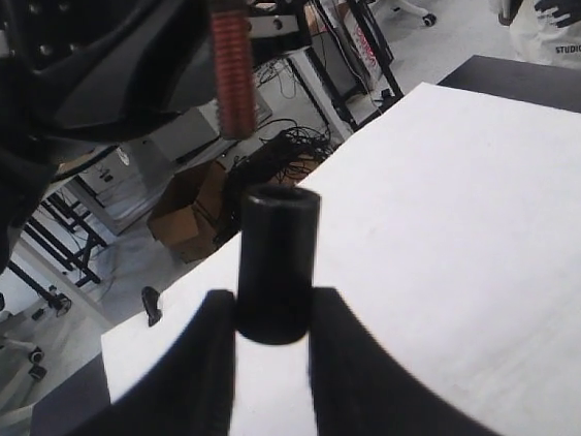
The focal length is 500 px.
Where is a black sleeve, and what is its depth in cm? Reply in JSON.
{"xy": [278, 258], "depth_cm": 10.8}
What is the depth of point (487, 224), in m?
0.487
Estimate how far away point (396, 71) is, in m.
2.500
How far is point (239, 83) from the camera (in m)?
0.107
